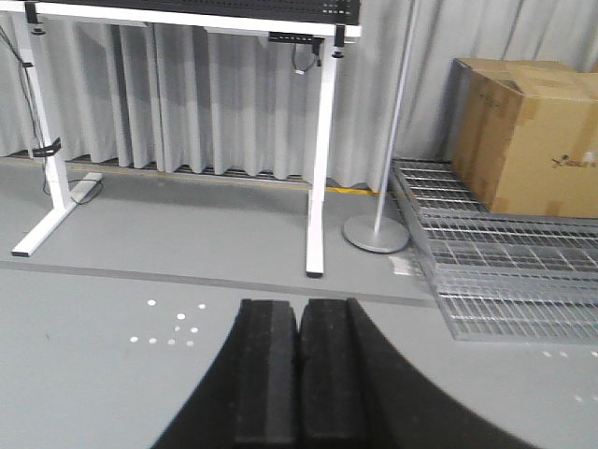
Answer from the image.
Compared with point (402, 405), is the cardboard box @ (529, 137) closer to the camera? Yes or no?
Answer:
no
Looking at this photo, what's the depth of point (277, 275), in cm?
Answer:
166.2 cm
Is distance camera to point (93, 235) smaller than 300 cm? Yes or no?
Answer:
yes
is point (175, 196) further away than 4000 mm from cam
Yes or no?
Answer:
no
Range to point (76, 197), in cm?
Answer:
202.0 cm
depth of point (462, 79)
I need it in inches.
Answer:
87.3 in
